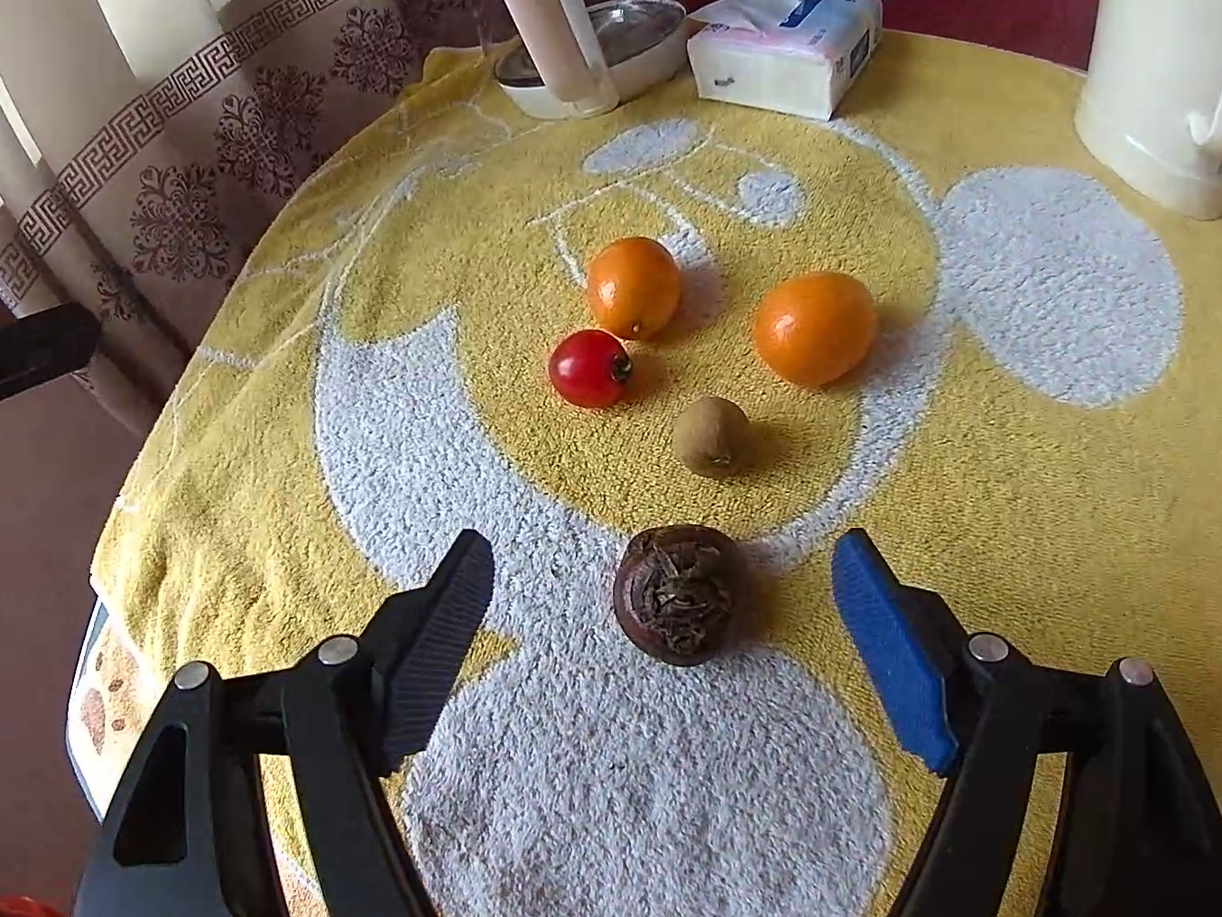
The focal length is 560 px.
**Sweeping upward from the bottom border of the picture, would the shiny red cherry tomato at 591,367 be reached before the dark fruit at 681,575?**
no

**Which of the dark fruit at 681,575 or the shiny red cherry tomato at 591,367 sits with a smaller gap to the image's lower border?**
the dark fruit

